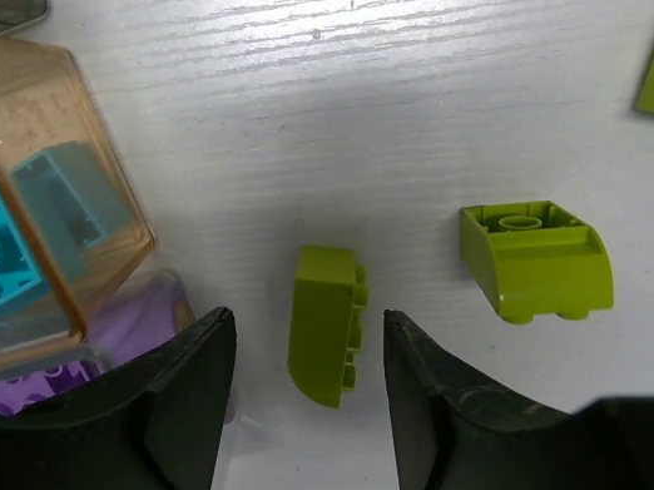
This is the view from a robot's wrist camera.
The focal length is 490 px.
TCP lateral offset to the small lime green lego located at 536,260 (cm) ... 6.4 right
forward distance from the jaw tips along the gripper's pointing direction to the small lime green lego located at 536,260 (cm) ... 0.6
